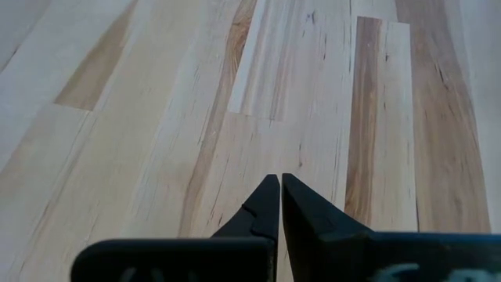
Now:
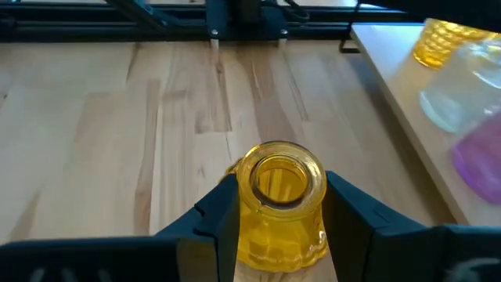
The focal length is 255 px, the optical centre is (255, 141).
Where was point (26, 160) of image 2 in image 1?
out of view
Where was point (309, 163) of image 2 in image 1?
moved
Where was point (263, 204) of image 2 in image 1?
moved
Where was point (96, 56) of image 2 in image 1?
out of view
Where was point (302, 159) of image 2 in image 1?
moved
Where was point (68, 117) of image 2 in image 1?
out of view
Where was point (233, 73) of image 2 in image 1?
out of view
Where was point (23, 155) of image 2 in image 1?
out of view
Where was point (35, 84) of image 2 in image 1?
out of view
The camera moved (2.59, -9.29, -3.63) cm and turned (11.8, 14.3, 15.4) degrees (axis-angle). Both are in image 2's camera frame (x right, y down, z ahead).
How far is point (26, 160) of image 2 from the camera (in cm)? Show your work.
In image 1: out of view, so can't triangulate
Depth by eye ≈ 26.1 cm
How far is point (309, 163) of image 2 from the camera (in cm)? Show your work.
In image 1: it moved, so can't triangulate
Depth by eye ≈ 10.2 cm
